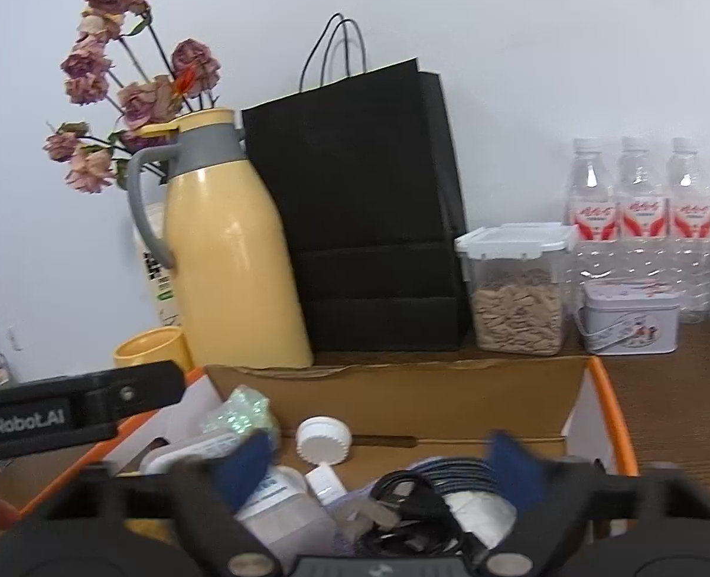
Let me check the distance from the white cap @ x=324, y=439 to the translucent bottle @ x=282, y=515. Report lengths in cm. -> around 13.7 centimeters
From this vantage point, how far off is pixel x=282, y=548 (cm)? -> around 15.8 centimeters
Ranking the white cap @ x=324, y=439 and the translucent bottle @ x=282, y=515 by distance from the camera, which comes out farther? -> the white cap
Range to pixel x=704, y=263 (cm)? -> around 39.8 centimeters
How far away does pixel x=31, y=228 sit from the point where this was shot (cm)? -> around 101.3 centimeters
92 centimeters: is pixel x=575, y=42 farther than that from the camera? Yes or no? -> no
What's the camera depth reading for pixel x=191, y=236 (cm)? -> around 41.9 centimeters
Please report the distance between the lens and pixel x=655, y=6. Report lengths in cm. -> around 36.6 centimeters
